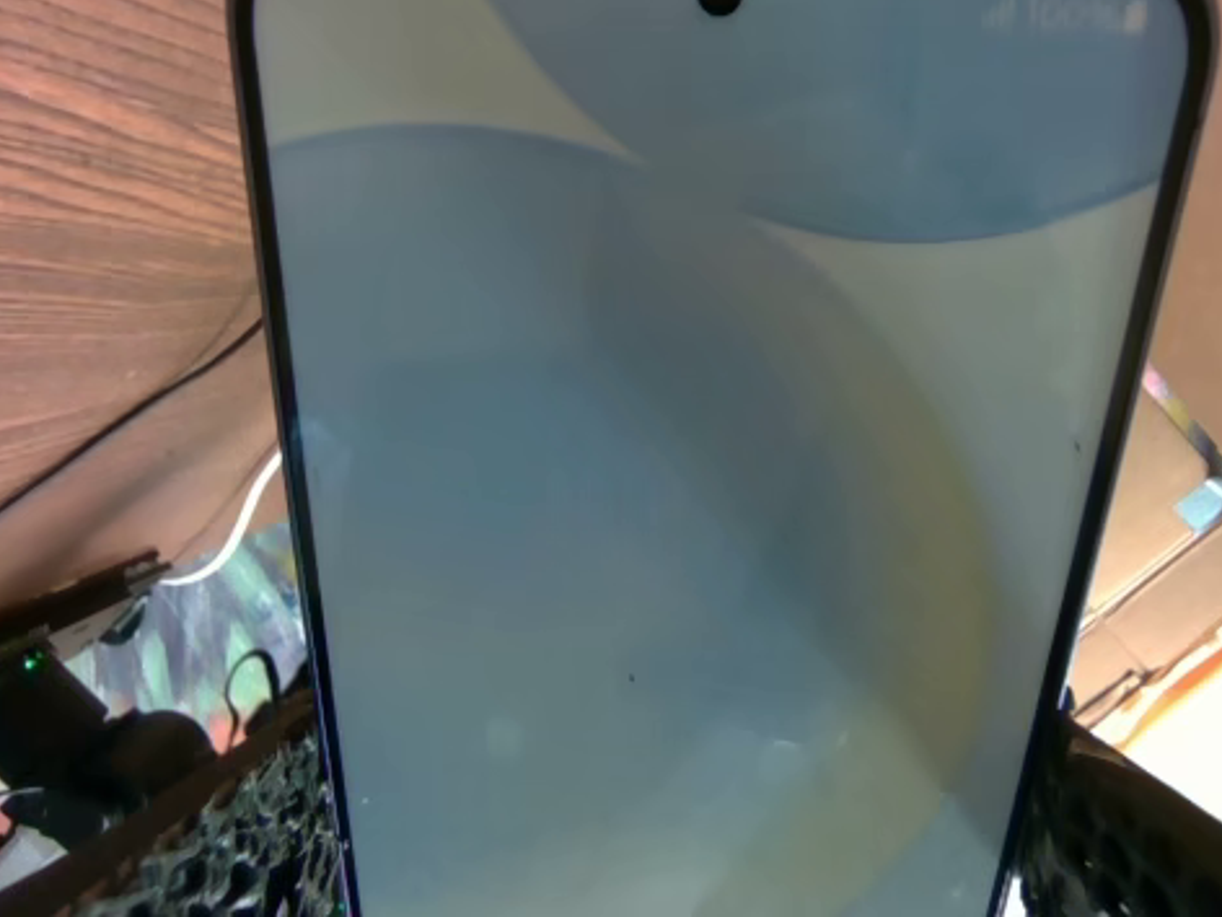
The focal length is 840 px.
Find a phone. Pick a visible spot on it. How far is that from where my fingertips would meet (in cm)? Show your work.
Where the fingertips would meet: at (685, 750), depth: about 9.5 cm
Phone: at (710, 242), depth: about 6.9 cm
Forward = object depth - fingertip depth = 6.9 - 9.5 = -2.6 cm
Right of the fingertips: about 0.2 cm
Down from the fingertips: about -5.1 cm
Distance = sqrt(forward^2 + right^2 + down^2) = sqrt((-2.6)^2 + 0.2^2 + (-5.1)^2) = 5.7 cm
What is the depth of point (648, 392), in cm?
7.3
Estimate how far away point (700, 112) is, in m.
0.065
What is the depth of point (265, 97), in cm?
6.6
